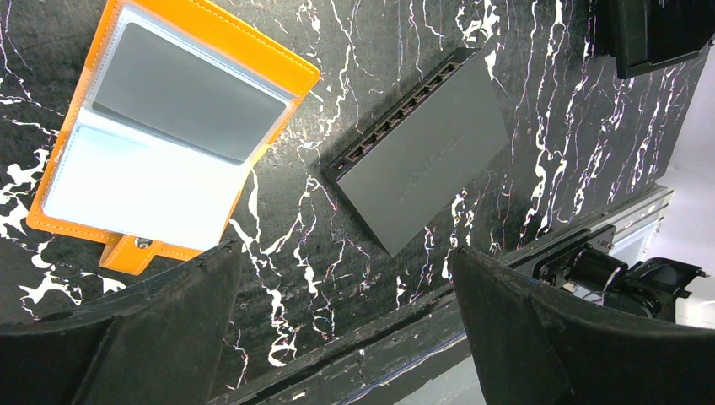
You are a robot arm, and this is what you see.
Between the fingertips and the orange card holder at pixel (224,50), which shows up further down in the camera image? The fingertips
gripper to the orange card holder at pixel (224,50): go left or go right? Left
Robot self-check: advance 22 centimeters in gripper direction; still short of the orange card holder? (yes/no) No
